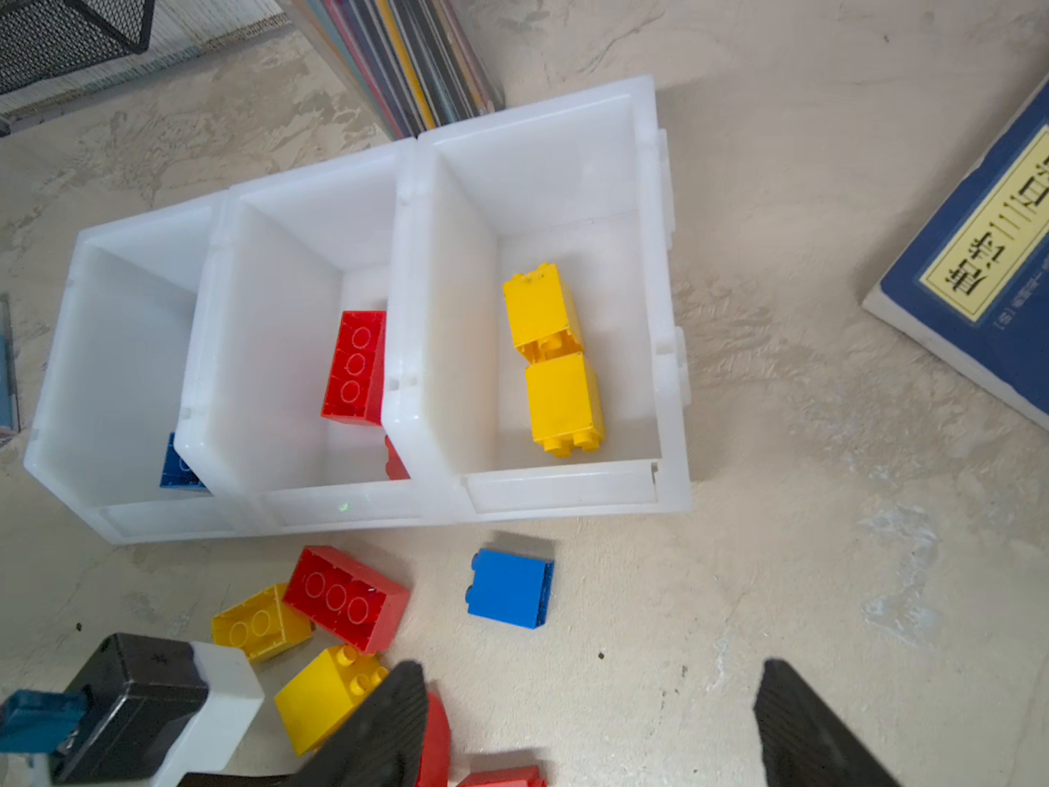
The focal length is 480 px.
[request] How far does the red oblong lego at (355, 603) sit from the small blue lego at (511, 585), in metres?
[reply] About 0.091 metres, straight-line.
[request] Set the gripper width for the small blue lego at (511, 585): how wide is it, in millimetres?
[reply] 41 millimetres, roughly.
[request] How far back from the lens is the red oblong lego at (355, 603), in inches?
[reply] About 10.4 inches.
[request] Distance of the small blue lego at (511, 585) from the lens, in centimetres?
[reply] Depth: 25.0 centimetres.
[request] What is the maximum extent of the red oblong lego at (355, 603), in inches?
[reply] About 2.7 inches.
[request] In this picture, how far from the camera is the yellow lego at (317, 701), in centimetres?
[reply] It's about 24.6 centimetres away.
